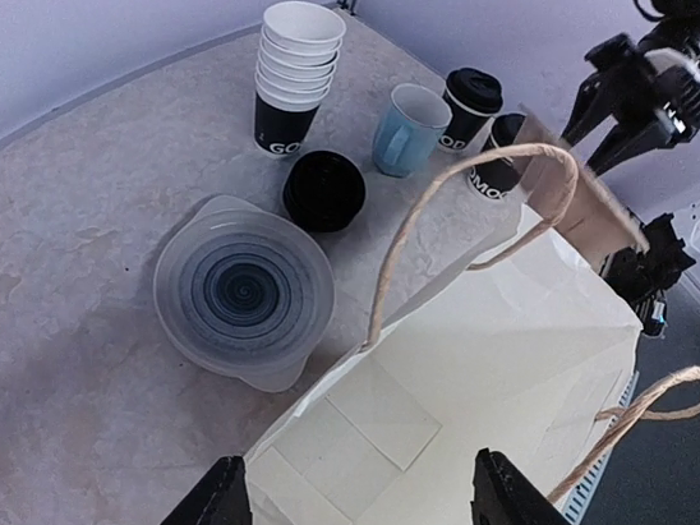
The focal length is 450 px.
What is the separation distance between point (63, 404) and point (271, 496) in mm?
212

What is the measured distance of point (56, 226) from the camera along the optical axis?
0.433 metres

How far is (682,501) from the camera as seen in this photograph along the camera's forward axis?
466 mm

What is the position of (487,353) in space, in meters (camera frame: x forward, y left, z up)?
(0.330, -0.105, -0.070)

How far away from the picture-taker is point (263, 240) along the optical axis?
490 millimetres

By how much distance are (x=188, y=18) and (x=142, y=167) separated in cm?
29.0

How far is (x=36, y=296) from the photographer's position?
1.276 ft

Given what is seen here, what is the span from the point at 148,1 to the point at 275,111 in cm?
28.6

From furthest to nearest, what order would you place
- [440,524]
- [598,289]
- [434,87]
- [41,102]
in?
1. [434,87]
2. [41,102]
3. [440,524]
4. [598,289]

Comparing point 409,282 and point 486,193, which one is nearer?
point 409,282

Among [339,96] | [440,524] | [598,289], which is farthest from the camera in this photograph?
[339,96]

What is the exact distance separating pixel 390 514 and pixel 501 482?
36.7 centimetres

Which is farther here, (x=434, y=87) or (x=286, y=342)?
(x=434, y=87)

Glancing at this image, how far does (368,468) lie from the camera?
40.6 cm

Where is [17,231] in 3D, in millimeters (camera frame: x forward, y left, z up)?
(414, 376, 33)

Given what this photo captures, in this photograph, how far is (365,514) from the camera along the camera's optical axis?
0.381m

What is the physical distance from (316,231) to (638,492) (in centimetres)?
54.3

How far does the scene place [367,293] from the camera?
0.507 meters

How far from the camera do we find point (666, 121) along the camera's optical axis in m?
0.261

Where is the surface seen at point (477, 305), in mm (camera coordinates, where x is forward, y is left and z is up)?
(304, -88, -30)

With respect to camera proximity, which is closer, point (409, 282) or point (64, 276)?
point (64, 276)

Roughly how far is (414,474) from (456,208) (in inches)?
14.20

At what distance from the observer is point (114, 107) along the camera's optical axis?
53.9 centimetres
